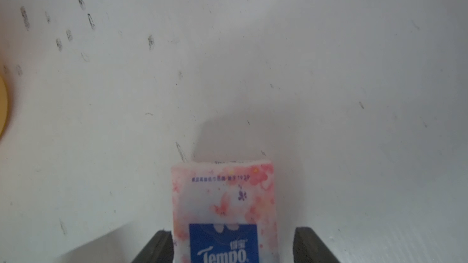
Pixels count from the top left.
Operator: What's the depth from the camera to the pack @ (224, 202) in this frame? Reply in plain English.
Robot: Approximately 92 millimetres.
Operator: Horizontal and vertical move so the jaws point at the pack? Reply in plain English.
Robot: Move 0 millimetres right and 14 millimetres up.
